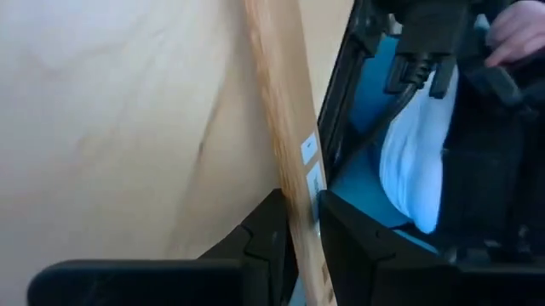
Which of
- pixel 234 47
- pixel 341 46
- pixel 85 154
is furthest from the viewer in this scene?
pixel 341 46

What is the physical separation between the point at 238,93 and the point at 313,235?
0.058 meters

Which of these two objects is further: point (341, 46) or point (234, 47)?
point (341, 46)

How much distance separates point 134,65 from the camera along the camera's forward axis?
0.222ft

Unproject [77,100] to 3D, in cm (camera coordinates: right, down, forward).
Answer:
(-4.4, -1.2, 6.1)

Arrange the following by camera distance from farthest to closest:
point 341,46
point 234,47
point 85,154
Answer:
point 341,46 > point 234,47 > point 85,154

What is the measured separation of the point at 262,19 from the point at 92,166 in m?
0.063

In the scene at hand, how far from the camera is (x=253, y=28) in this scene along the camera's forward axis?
87mm

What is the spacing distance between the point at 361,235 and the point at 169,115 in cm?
6.0

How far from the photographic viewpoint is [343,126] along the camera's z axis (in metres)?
0.134

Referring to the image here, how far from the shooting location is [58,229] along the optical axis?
6.3 cm

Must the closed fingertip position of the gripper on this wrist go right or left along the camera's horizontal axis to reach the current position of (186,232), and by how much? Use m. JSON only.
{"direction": "left", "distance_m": 0.038}

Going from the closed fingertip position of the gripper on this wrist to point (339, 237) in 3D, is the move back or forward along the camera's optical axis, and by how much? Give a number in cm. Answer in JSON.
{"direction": "back", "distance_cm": 3.5}

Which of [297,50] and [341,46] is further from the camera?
[341,46]

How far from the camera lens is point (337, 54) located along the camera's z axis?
0.405 feet

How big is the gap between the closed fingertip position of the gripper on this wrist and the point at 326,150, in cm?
3.3

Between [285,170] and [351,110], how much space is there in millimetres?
58

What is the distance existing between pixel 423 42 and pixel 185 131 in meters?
0.102

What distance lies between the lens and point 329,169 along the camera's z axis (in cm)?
13.3

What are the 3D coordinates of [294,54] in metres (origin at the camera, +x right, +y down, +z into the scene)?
(0.007, -0.035, 0.096)

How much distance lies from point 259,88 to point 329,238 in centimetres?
5.5

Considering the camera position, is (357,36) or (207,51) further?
(357,36)

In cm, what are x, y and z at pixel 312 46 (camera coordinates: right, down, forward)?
(1.6, -4.4, 11.2)

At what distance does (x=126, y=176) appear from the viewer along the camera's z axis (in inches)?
2.83

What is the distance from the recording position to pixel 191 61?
78 millimetres

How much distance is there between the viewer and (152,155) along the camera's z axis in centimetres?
7.5

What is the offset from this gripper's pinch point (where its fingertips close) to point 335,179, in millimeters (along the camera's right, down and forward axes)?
(20, -7, 27)
